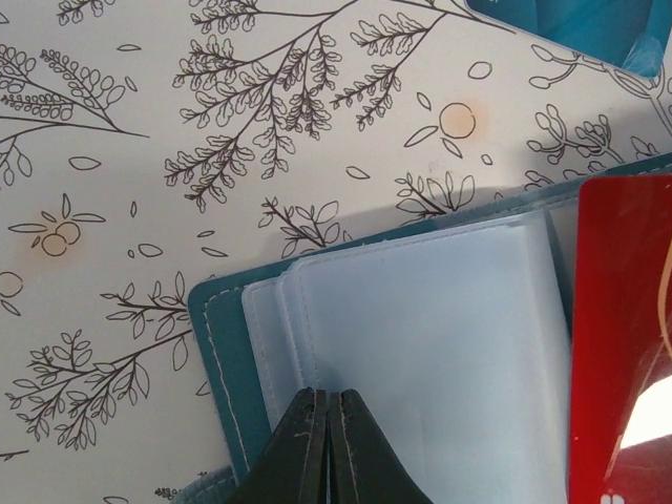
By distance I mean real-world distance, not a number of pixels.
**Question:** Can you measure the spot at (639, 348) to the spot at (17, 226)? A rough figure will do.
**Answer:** 0.13 meters

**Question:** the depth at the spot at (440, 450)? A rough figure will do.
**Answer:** 0.10 meters

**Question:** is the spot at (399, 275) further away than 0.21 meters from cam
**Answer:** no

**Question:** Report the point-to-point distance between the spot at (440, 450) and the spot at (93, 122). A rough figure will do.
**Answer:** 0.11 meters

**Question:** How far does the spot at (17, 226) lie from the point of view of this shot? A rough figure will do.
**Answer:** 0.10 meters

